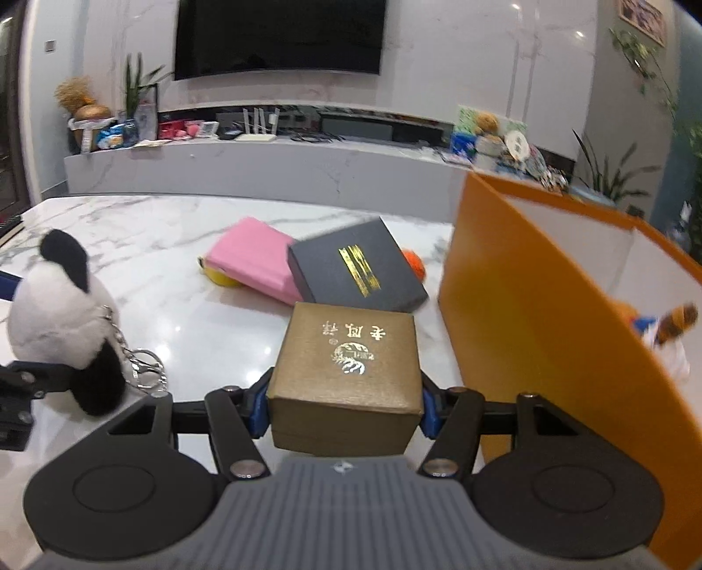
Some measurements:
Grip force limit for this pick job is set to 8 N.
> Seen from the camera, which is farther off, the black box at (356, 272) or the low grey TV shelf at (263, 167)?
The low grey TV shelf
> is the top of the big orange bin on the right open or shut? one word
Open
> camera distance: the pink case at (255, 263) less than the gold box at (347, 373)? True or false?
False
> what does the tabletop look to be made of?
It looks like white marble with grey veins.
> how far the open orange box at (535, 307) from the low grey TV shelf at (263, 167)
Give it in mm. No need to be exact. Don't use digits.
One thousand seven hundred fifty-six millimetres
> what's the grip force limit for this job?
8 N
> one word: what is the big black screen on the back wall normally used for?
Watching
